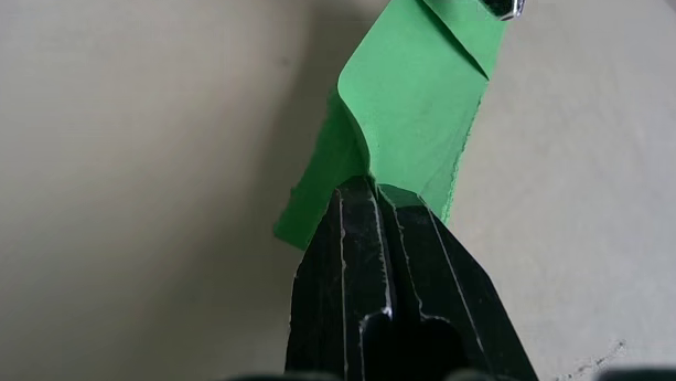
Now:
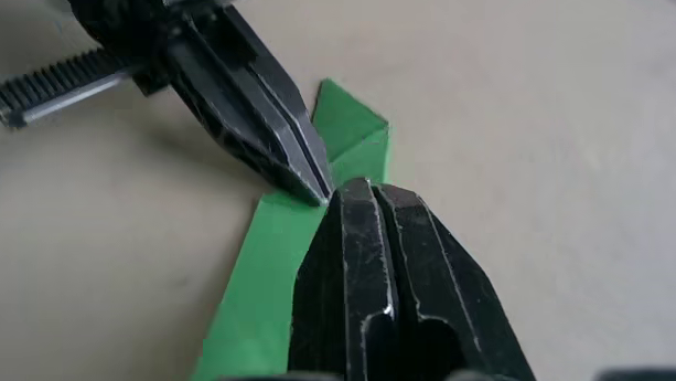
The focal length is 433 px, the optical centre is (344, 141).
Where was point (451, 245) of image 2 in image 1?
on the gripper
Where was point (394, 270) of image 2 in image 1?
on the gripper
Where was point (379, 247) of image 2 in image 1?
on the gripper
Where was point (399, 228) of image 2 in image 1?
on the gripper
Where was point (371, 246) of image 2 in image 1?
on the gripper
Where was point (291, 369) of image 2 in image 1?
on the gripper
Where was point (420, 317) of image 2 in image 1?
on the gripper
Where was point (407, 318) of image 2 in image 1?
on the gripper
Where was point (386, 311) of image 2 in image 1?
on the gripper
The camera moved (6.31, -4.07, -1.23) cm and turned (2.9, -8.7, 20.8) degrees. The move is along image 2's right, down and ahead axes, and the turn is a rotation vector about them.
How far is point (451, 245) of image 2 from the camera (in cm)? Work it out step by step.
Match in image 1: it moves with the camera, so can't triangulate
Estimated depth: about 7.0 cm
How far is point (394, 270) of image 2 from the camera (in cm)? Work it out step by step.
Match in image 1: it moves with the camera, so can't triangulate
Estimated depth: about 6.6 cm
